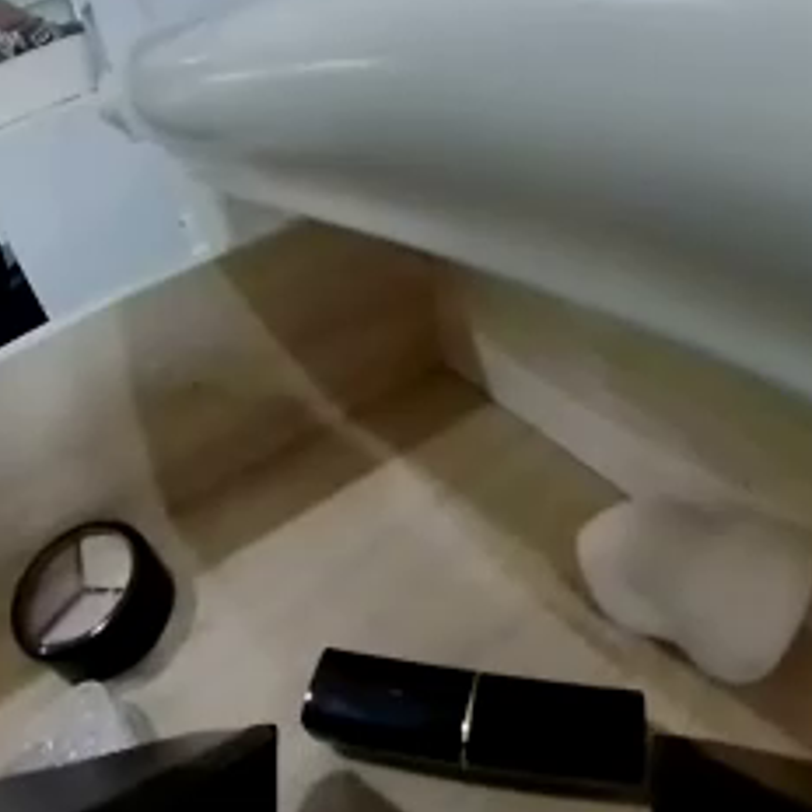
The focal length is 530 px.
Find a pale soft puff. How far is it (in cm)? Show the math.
Pixel: (694, 586)
Edges: (596, 515), (801, 630)
Size in pixels = √((801 − 596)² + (630 − 515)²) = 235 px
True size ≈ 5.6 cm
Distance = focal length × true size ÷ size in pixels = 530 × 5.6 ÷ 235 = 12.6 cm
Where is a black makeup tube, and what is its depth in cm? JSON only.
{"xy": [474, 722], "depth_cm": 11.0}
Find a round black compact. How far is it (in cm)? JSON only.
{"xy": [85, 600], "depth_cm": 13.6}
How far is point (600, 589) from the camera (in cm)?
13.4
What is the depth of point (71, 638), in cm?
12.8
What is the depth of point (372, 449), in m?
0.19
